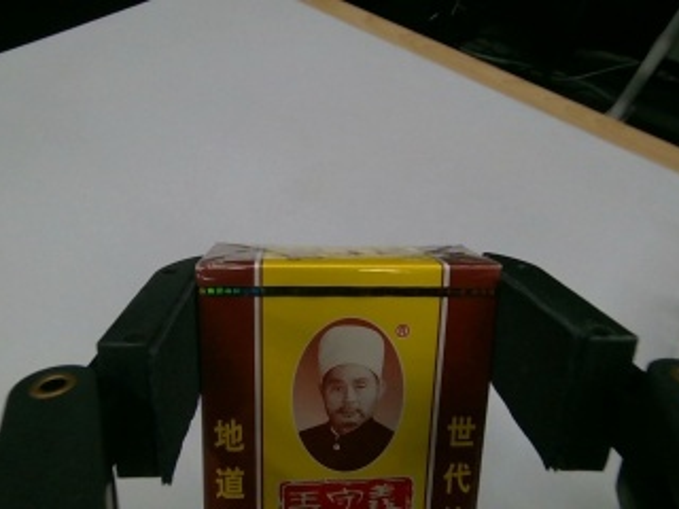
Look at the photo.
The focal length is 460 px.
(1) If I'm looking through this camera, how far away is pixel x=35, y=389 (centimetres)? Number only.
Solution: 6.0
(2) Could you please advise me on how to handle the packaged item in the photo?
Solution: Please hold it gently by its sides, without squeezing hard enough to crush the packaging.
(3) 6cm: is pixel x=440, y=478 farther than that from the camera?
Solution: Yep.
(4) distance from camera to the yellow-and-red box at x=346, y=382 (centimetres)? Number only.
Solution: 9.0
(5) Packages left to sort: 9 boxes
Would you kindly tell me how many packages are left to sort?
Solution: There are 9 boxes left to sort.
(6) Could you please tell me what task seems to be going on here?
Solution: A gripper seems to be grasping a small printed box between its two dark jaws.
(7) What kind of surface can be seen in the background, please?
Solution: A plain white or light grey tabletop
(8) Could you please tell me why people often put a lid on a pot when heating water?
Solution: A lid keeps heat and steam in, so the water heats up faster.
